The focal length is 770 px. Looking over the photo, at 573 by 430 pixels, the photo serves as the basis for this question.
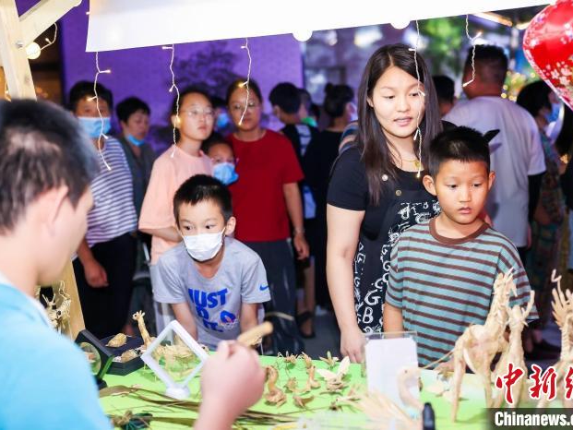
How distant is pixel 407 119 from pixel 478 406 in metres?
0.87

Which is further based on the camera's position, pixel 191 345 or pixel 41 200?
pixel 191 345

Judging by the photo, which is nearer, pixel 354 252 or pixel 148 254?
pixel 354 252

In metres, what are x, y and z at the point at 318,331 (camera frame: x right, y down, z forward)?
(0.21, 0.76, 5.01)

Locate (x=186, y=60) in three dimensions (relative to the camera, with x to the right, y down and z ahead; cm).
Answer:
(-76, -117, 580)

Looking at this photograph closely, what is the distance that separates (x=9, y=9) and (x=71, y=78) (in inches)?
142

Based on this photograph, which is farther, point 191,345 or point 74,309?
point 74,309

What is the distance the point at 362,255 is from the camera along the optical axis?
7.69ft

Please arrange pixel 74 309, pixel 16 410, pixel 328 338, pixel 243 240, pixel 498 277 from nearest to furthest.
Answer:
pixel 16 410 → pixel 498 277 → pixel 74 309 → pixel 243 240 → pixel 328 338

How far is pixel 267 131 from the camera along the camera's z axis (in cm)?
412

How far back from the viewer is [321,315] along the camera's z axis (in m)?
5.48

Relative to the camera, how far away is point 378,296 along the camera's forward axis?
7.67 ft

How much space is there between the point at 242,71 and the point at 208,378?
16.8 ft

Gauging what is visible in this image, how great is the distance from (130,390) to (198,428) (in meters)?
0.93

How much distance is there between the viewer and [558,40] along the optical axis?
153 centimetres

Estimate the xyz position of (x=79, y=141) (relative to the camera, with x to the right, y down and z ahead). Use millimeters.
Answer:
(-282, -100, 1046)

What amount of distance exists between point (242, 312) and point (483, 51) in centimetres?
189

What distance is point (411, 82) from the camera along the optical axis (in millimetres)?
2186

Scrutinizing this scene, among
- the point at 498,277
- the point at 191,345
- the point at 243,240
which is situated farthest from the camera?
the point at 243,240

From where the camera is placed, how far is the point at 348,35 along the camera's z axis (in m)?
7.72

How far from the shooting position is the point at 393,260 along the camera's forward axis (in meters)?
2.21

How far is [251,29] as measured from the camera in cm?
192

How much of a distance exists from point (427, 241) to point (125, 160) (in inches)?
85.1
